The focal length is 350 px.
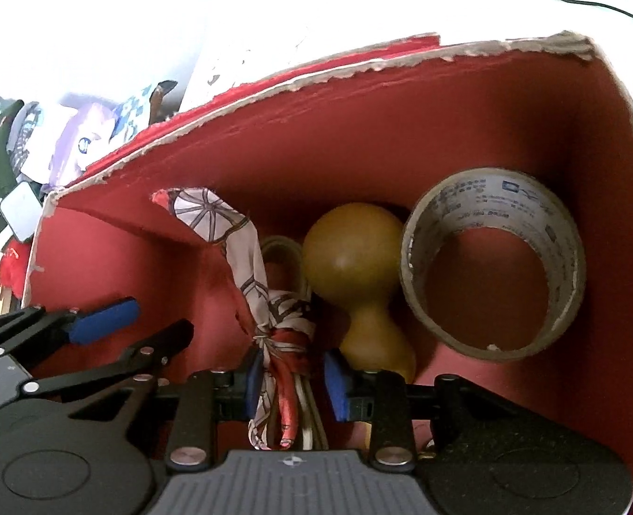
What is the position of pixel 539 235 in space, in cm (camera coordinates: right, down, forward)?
(11.5, -1.2, 15.3)

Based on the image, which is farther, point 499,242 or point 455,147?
point 499,242

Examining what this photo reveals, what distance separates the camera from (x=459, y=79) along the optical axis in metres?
0.095

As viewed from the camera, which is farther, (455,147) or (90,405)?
(455,147)

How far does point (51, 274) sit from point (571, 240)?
11.33 inches

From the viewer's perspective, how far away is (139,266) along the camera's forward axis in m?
0.250

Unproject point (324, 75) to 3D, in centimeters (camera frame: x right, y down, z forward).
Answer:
(0.3, -5.8, 10.1)

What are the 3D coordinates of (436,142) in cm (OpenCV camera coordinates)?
(4.8, -4.6, 12.9)

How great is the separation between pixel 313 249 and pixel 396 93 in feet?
0.292

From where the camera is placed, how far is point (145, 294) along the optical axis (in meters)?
0.253

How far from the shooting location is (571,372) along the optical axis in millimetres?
129

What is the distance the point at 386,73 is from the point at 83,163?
484 millimetres

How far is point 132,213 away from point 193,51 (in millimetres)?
440

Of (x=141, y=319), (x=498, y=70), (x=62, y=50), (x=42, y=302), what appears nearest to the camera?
(x=498, y=70)

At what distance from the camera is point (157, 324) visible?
0.852 feet

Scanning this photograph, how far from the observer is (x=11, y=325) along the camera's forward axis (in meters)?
0.134

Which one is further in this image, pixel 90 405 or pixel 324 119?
pixel 324 119

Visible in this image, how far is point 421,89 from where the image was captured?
10.2 cm

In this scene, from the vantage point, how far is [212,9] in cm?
41.6

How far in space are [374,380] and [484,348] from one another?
0.351 feet

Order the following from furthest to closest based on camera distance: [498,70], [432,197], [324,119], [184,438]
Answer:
[432,197], [324,119], [498,70], [184,438]

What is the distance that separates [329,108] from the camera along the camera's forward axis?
0.382 feet

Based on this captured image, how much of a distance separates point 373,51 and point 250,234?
0.341 feet
